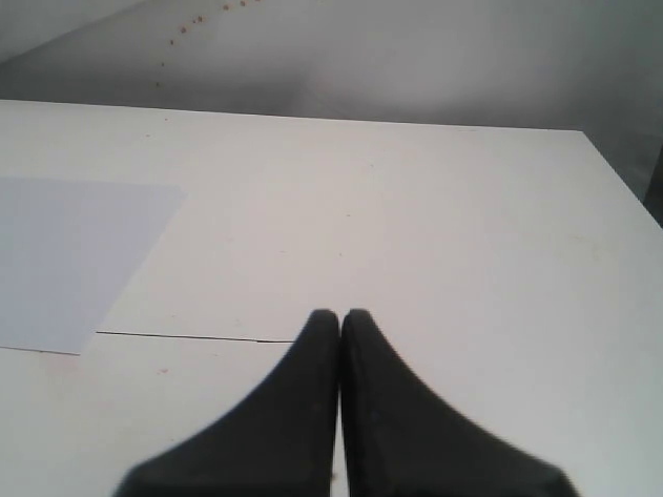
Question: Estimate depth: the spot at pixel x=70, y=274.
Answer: 15.7in

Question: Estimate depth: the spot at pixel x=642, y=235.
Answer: 18.5in

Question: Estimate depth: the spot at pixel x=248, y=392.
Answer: 12.5in

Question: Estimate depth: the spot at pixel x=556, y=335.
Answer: 14.4in

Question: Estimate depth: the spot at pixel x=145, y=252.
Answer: 16.8in

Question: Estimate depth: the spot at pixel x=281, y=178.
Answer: 21.0in

